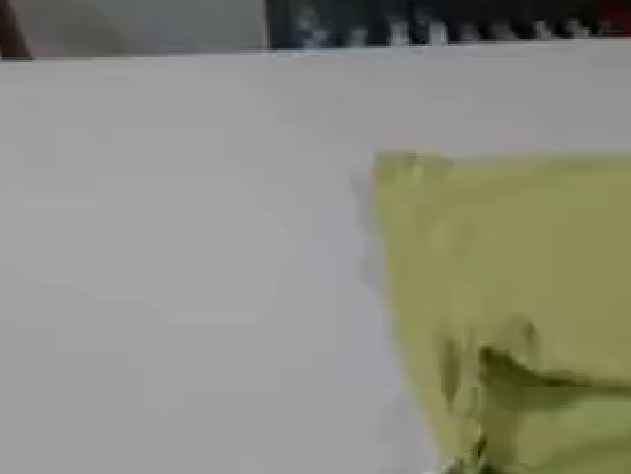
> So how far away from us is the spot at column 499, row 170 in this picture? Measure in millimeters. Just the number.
409
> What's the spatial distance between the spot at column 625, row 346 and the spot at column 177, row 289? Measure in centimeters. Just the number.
18.8
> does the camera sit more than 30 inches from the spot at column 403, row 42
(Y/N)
Y.
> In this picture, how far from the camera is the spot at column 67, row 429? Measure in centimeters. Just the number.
26.4
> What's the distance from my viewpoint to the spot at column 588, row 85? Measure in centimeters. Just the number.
54.3
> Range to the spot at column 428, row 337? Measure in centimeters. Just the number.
28.7
